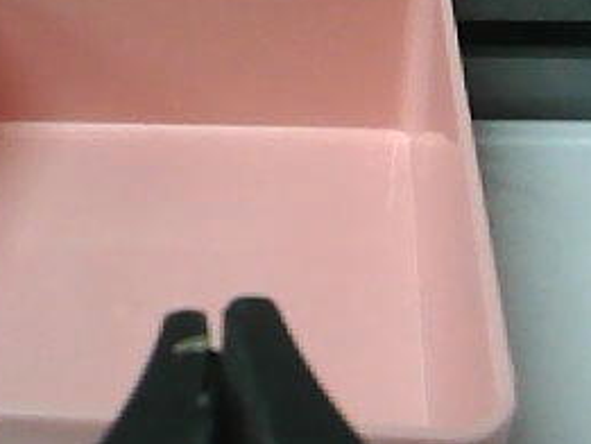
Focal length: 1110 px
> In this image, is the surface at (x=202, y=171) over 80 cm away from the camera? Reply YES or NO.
NO
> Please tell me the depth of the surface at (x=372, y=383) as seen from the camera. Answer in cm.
around 39.9 cm
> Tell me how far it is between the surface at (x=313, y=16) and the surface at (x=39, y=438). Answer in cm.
around 31.3 cm
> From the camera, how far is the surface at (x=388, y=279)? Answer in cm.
around 44.8 cm
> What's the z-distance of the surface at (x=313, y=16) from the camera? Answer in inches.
around 20.3 in
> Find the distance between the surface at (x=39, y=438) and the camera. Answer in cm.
around 24.4 cm
